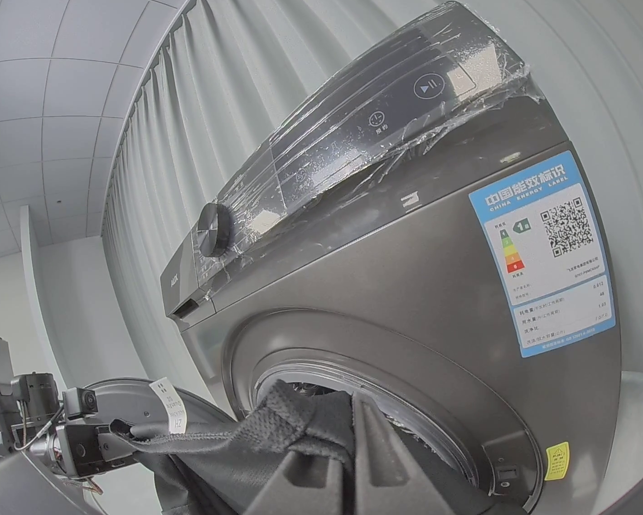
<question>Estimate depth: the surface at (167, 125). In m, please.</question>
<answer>About 1.286 m.</answer>
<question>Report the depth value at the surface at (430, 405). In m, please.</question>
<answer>About 0.164 m.</answer>
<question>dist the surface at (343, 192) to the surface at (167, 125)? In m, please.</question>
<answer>About 1.733 m.</answer>
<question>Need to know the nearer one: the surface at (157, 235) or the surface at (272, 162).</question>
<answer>The surface at (272, 162).</answer>
